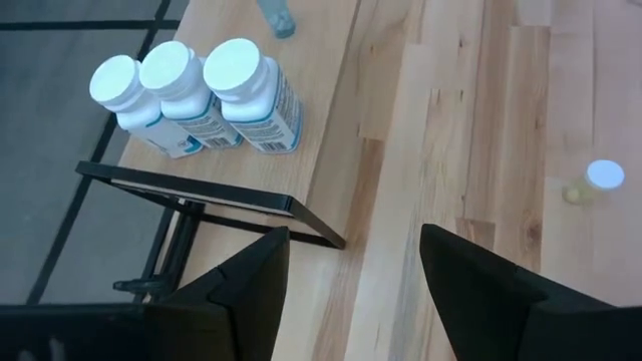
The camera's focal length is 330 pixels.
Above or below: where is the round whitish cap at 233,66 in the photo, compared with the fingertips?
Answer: In the photo, the round whitish cap at 233,66 is above the fingertips.
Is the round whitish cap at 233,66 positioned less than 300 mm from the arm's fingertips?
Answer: yes
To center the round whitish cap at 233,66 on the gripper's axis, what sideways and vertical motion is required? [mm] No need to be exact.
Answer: Aligning the claw with the round whitish cap at 233,66 in the gripper's frame takes 66 mm left and 55 mm up.
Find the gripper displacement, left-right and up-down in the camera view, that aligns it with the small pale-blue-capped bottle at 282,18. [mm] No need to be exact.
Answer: Move 48 mm left and 97 mm up to align with the small pale-blue-capped bottle at 282,18.
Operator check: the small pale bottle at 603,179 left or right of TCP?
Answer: Right, no doubt.
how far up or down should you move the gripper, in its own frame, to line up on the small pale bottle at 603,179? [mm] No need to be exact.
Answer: In the gripper's frame, the vertical correction needed to align with the small pale bottle at 603,179 is 36 mm down.
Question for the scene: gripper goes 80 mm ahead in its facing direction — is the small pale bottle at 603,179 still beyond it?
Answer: yes
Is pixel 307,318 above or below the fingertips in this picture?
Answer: Pixel 307,318 appears below the fingertips in the picture.
